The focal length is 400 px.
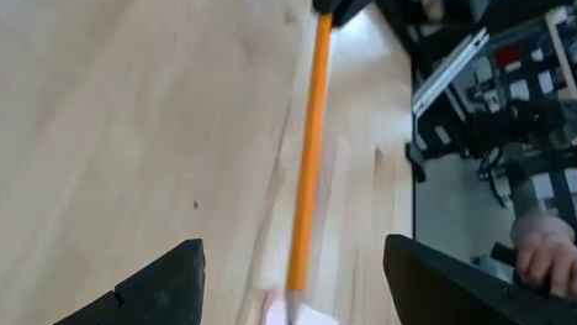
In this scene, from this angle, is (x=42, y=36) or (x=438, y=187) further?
(x=438, y=187)

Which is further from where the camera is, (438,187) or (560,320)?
(438,187)

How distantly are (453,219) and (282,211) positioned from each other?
10.417 feet

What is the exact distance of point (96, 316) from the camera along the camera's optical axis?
0.06 m

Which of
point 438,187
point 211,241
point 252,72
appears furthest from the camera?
point 438,187

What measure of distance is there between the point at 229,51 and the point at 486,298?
0.25m

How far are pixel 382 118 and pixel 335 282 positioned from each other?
234mm

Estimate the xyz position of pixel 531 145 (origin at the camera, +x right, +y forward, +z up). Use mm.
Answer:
(423, 730, 29)

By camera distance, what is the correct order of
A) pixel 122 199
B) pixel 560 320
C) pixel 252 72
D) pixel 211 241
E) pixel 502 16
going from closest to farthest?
pixel 560 320
pixel 122 199
pixel 211 241
pixel 252 72
pixel 502 16

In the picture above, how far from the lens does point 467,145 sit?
757 mm

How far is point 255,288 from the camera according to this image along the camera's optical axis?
0.24 m

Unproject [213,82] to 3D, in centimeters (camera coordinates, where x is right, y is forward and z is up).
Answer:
(-5.0, 26.6, 5.3)

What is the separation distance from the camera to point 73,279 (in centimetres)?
16.0

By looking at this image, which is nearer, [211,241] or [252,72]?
[211,241]

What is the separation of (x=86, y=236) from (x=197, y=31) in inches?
6.22

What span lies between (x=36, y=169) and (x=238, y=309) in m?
0.13

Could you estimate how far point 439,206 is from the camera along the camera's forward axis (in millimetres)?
3015

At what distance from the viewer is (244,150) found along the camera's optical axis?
0.893ft

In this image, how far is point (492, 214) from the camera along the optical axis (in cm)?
399.1

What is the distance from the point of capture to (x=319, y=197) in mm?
330

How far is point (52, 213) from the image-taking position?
16.1 cm

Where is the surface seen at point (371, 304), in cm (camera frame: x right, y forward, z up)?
(7.2, 35.0, -12.4)

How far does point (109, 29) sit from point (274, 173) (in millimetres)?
142
